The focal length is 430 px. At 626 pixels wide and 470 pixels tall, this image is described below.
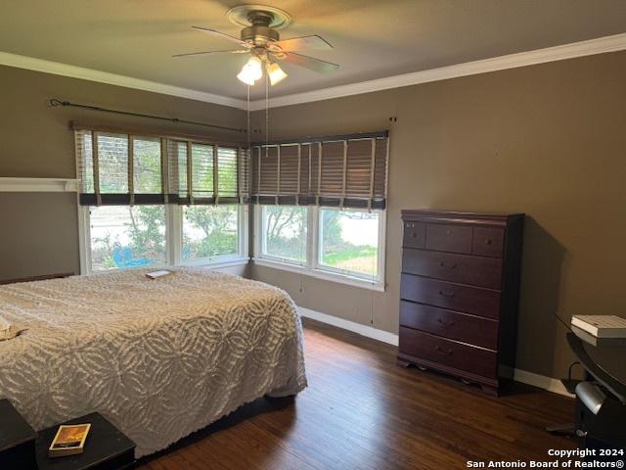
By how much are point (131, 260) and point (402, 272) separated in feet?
8.49

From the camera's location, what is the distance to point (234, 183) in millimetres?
4910

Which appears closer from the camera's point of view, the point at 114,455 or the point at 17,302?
the point at 114,455

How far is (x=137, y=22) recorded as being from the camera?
249 centimetres

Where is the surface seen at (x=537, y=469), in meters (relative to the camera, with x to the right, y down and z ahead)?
(1.17, 1.22, 2.22)

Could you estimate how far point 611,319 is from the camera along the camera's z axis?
2486 mm

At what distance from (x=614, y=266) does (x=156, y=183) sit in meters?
3.86

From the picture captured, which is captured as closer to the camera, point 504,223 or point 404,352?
point 504,223

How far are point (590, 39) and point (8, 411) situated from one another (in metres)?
3.58

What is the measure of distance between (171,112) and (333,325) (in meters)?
2.74

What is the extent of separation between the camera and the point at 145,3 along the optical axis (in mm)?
2223

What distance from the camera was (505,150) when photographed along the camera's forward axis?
3.19 meters

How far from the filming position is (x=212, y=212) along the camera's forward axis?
479cm

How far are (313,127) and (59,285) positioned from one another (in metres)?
2.74

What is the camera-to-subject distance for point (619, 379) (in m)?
1.76

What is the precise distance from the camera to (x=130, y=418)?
208 centimetres

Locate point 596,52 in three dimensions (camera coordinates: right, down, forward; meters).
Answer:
(1.82, -1.17, 2.74)

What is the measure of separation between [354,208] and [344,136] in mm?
693

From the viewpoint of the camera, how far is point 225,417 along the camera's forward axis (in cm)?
265

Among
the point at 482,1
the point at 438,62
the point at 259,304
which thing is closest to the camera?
the point at 482,1

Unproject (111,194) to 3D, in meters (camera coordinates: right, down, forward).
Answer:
(-1.84, -0.37, 3.88)

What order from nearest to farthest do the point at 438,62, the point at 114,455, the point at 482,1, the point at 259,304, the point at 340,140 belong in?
the point at 114,455, the point at 482,1, the point at 259,304, the point at 438,62, the point at 340,140

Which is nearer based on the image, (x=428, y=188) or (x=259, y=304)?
(x=259, y=304)
